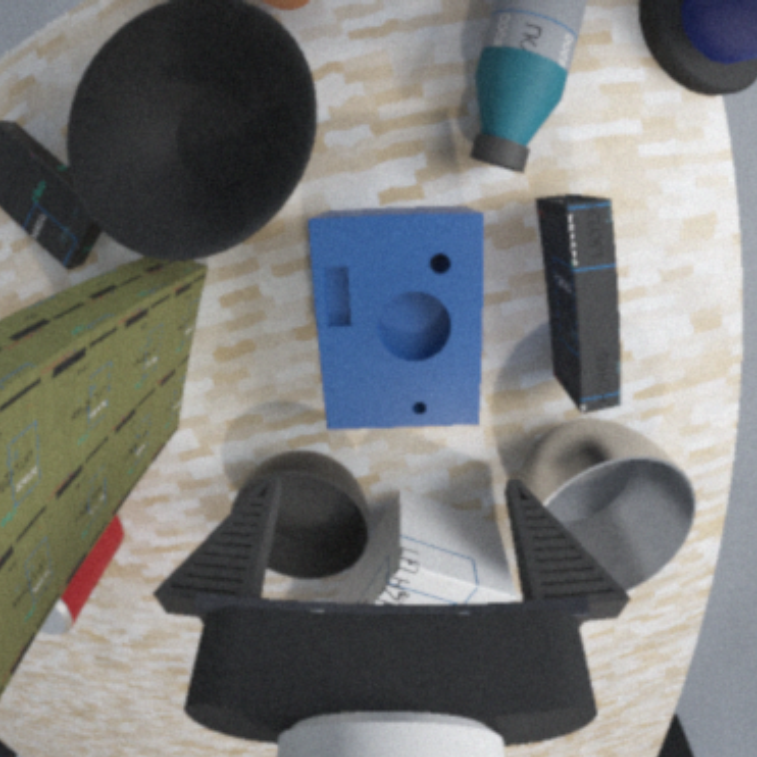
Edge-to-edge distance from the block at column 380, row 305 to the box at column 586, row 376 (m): 0.04 meters
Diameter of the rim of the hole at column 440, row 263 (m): 0.01 meters
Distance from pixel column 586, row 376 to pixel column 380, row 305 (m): 0.12 meters
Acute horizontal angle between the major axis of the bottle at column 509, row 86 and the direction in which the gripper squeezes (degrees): 77°
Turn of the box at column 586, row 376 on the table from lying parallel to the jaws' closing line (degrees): 78°
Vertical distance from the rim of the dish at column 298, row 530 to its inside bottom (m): 0.03 meters
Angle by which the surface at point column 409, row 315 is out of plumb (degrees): 90°
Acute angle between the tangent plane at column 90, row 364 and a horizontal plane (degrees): 90°
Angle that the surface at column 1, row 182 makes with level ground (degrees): 0°
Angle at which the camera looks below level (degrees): 67°
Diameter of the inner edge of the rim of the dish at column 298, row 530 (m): 0.09 meters
